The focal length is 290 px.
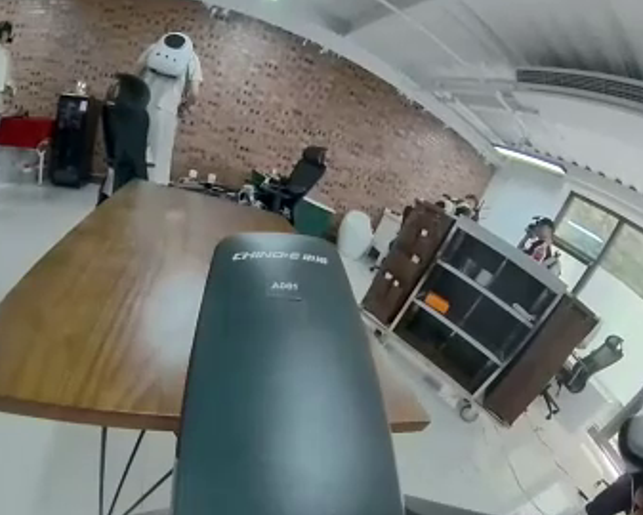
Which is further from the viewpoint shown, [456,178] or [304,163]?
[456,178]

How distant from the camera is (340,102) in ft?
11.61

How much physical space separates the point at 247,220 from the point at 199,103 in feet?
9.55

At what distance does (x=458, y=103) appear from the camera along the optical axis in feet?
11.73

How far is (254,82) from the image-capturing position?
3143mm

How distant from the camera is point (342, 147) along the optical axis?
12.383 ft

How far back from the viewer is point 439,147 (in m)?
4.18

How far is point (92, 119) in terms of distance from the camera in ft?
8.14

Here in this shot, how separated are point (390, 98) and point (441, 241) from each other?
2.80 metres

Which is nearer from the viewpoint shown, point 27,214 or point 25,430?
point 25,430

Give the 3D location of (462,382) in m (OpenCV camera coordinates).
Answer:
(0.938, 0.747, 1.683)

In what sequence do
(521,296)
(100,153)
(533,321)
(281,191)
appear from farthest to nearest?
(100,153) → (281,191) → (521,296) → (533,321)

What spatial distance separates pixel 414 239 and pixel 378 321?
573mm

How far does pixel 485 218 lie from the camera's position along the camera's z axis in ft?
14.95

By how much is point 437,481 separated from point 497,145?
455.1 cm

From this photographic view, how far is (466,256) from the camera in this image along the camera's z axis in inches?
77.57

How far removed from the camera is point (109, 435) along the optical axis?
621mm

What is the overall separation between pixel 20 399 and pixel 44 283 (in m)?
0.18

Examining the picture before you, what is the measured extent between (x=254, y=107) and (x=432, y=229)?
2.57 meters

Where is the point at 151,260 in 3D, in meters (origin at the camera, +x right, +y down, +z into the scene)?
(-0.269, -0.007, 0.419)

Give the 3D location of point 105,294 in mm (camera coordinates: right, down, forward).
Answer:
(-266, 32, 298)

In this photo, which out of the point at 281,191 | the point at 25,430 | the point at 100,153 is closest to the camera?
the point at 25,430

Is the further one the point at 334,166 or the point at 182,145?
the point at 334,166
